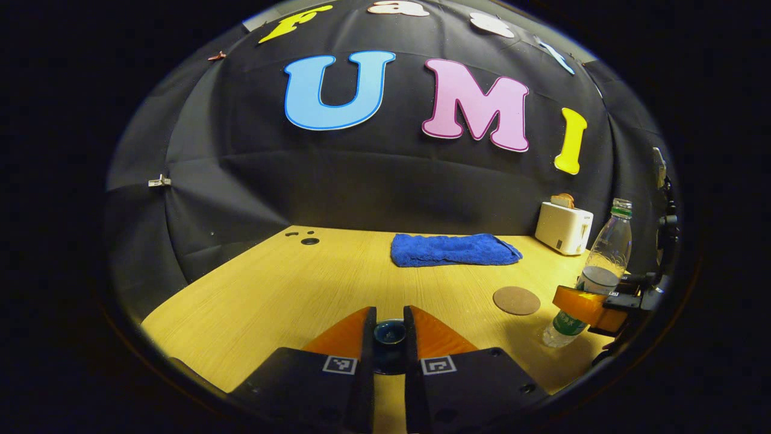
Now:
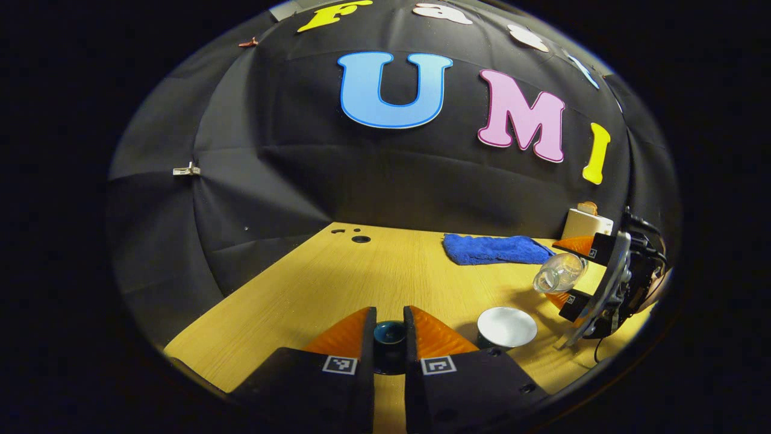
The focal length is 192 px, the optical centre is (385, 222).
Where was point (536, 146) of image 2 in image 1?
[494, 135]
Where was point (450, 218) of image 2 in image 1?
[407, 217]
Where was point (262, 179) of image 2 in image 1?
[224, 187]
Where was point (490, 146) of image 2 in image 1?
[437, 139]
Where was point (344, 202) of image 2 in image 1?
[298, 205]
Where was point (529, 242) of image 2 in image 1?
[491, 241]
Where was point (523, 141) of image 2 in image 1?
[476, 131]
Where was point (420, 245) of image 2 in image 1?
[367, 246]
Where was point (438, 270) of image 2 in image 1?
[373, 272]
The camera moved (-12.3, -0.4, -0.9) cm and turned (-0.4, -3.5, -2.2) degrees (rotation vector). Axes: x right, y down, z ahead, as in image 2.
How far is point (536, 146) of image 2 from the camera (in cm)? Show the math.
Same point in image 1: (494, 135)
Lens distortion: too large to triangulate
Depth by eye: about 42.3 cm
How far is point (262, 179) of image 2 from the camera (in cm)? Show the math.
Same point in image 1: (224, 187)
Lens distortion: too large to triangulate
Depth by eye: about 54.1 cm
